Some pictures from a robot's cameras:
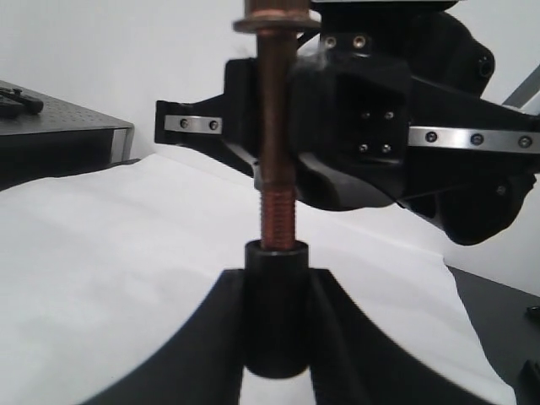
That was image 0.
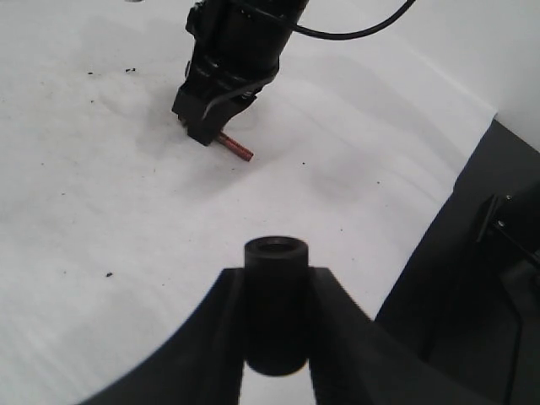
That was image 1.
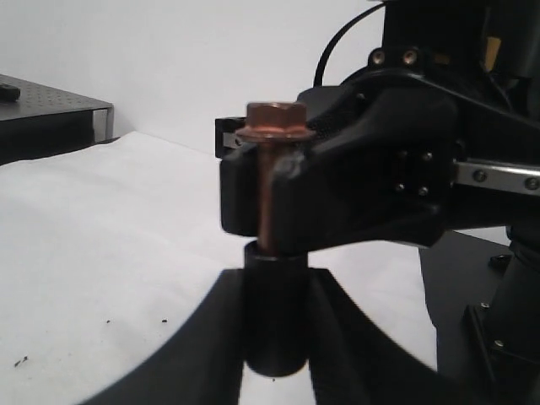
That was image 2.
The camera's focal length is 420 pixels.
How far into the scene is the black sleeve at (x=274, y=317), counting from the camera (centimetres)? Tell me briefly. The black sleeve at (x=274, y=317) sits about 10.5 centimetres away.
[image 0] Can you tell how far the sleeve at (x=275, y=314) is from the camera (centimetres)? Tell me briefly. Roughly 10.4 centimetres.
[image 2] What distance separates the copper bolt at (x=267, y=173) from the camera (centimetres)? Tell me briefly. The copper bolt at (x=267, y=173) sits about 9.9 centimetres away.
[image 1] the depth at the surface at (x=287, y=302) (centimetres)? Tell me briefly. It's about 10.4 centimetres away.
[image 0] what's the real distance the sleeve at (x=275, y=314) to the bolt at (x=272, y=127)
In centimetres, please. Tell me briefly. Close to 4.6 centimetres.
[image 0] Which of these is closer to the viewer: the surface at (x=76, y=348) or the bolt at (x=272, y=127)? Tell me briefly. The bolt at (x=272, y=127) is closer to the camera.
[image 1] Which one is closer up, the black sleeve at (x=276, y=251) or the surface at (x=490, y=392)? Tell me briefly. The black sleeve at (x=276, y=251) is nearer.
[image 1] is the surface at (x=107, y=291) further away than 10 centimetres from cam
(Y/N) Y
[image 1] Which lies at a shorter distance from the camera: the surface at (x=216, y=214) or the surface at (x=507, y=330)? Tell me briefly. That's the surface at (x=216, y=214).
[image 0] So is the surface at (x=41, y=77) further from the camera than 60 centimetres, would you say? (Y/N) Y
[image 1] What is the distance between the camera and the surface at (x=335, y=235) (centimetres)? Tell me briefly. Estimated at 34.4 centimetres.
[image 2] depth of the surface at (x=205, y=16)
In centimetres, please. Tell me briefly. 76.3 centimetres from the camera.
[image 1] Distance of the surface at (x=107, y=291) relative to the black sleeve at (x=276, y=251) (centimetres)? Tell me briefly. Looks like 15.9 centimetres.
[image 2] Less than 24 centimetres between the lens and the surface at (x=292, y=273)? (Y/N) Y
